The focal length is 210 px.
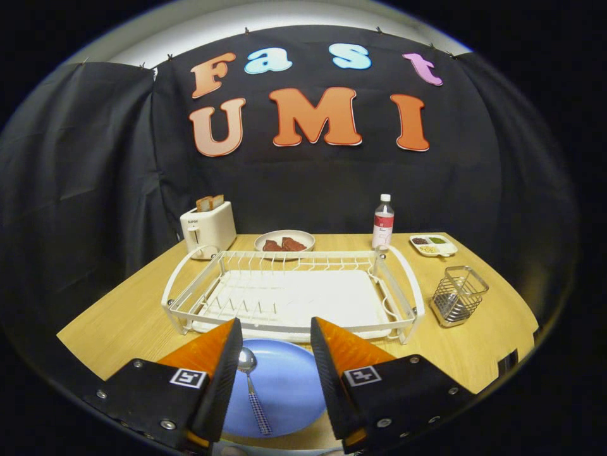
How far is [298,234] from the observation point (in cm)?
74.8

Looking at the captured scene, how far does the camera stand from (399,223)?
83.4 cm

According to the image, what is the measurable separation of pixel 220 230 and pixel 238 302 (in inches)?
11.81

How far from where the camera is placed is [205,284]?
45.1 cm

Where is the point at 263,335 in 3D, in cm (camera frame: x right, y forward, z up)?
(-6.1, 29.4, -20.3)

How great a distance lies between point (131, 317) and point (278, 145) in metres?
0.83

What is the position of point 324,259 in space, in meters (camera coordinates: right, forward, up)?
(0.061, 0.576, -0.102)

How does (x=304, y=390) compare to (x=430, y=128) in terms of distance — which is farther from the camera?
(x=430, y=128)

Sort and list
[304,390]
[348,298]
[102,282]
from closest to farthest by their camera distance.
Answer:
1. [304,390]
2. [348,298]
3. [102,282]

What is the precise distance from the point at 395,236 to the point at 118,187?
117.5 cm

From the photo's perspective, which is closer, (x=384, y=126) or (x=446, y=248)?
(x=446, y=248)

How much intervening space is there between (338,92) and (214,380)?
954 mm

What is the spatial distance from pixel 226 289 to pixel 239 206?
21.62 inches

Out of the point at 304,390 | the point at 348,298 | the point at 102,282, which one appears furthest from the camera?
the point at 102,282

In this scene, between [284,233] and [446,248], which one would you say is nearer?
[446,248]

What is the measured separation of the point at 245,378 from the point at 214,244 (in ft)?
1.50

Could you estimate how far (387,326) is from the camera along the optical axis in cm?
25.3

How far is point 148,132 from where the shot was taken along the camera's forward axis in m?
0.71

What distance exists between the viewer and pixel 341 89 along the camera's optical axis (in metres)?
0.66

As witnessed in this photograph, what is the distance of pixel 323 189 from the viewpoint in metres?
0.83

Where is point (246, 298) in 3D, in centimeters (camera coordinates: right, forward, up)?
(-11.7, 40.3, -17.2)

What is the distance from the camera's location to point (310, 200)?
2.780 ft

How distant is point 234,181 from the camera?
855 mm
